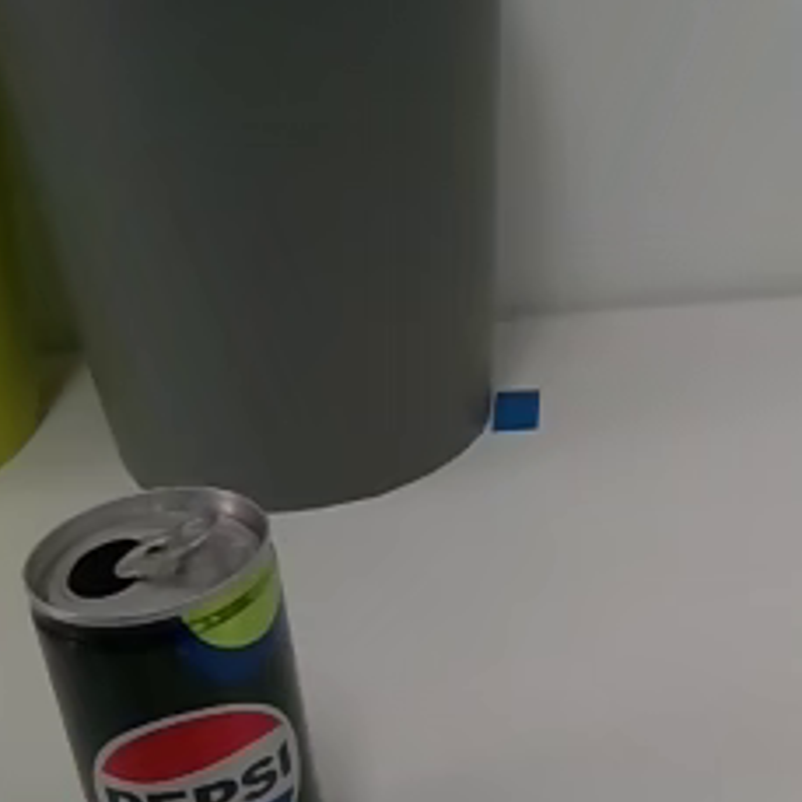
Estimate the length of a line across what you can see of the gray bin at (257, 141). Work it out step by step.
Physical span ~ 16.4 cm
Edge pixels: (34, 177), (496, 159)
Apparent span = sqrt((496 - 34)**2 + (177 - 159)**2) = 462 px
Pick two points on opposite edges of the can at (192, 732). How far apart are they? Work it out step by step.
Physical span ~ 4.8 cm
Edge pixels: (77, 762), (298, 706)
Apparent span = sqrt((298 - 77)**2 + (762 - 706)**2) = 228 px
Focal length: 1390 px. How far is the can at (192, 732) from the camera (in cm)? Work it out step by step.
Distance = focal length * physical span / apparent span = 1390 * 4.8 / 228 = 29.3 cm
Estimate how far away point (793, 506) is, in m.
0.491
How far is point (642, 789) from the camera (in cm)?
36.4
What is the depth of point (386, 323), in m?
0.494
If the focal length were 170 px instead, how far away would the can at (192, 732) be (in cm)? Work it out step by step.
Distance = focal length * physical span / apparent span = 170 * 4.8 / 228 = 3.6 cm
